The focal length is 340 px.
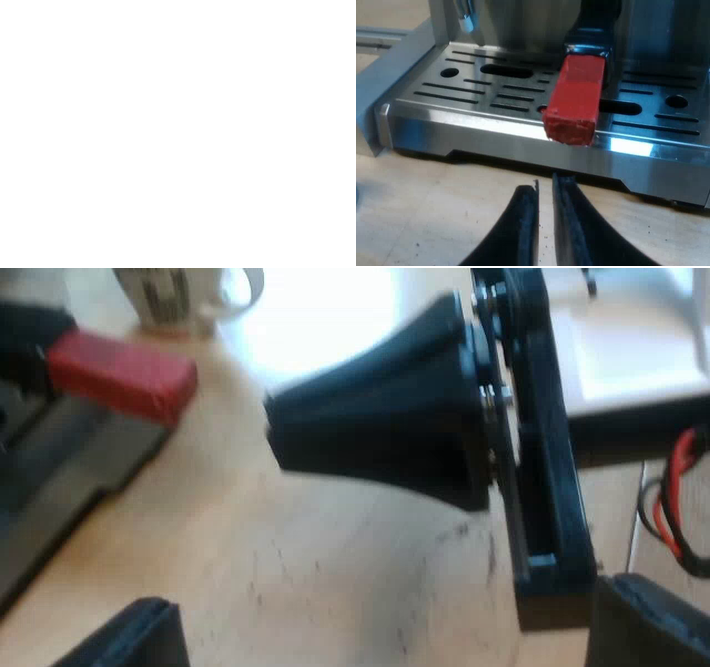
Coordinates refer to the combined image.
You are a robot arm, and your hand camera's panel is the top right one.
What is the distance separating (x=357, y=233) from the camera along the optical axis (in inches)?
11.01

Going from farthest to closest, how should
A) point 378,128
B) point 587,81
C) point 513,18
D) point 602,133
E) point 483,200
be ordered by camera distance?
point 513,18, point 378,128, point 483,200, point 602,133, point 587,81

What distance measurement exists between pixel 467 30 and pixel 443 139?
132 millimetres

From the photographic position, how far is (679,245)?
0.842 ft

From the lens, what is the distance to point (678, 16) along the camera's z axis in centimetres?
31.4

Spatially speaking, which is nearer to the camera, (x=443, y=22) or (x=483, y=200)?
(x=483, y=200)

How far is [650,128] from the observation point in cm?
27.5

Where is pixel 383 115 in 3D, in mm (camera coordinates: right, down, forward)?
(-143, -22, 314)

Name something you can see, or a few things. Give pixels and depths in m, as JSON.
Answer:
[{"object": "espresso machine", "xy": [466, 133], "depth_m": 0.298}]

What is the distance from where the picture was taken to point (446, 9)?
371 mm

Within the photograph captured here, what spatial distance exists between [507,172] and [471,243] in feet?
0.253

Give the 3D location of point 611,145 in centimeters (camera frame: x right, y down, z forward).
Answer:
(5.8, 0.5, 26.7)

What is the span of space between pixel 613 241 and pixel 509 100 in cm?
24.6

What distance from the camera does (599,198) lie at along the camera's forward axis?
0.962 feet

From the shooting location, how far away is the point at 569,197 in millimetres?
98

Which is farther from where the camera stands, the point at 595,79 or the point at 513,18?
the point at 513,18

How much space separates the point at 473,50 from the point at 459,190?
166mm

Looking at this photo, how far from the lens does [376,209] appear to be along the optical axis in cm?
29.7
